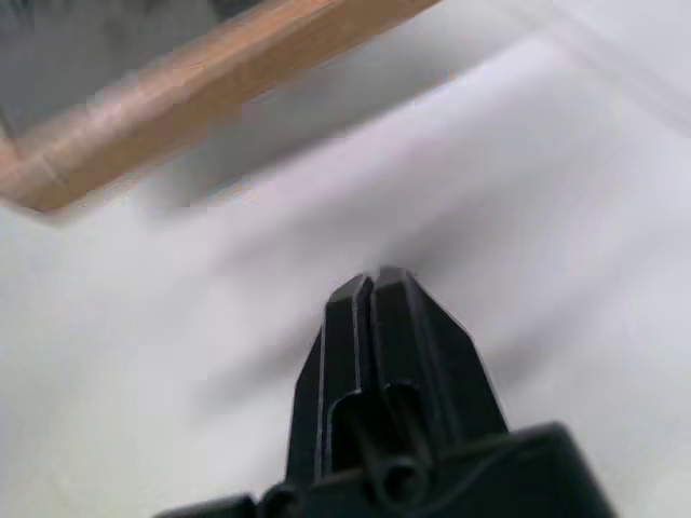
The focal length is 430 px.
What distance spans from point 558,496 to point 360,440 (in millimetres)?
26

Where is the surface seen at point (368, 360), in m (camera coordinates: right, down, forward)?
(0.005, 0.017, 0.069)

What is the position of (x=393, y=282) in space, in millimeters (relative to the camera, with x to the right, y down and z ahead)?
(10, 5, 81)

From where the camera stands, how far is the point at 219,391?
0.137m

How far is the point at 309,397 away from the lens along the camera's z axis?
2.75 inches

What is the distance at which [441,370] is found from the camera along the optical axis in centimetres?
6.4

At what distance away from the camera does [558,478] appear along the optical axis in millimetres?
45

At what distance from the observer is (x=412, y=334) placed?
68mm

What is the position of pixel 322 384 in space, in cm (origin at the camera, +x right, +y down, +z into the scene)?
(-0.3, 2.1, 7.0)

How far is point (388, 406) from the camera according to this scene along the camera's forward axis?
62 millimetres

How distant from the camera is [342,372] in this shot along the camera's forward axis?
0.226 ft

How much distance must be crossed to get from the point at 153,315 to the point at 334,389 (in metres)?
0.097

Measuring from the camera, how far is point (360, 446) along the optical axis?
61 millimetres

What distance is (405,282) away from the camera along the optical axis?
0.080m

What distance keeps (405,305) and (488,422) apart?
0.074 ft
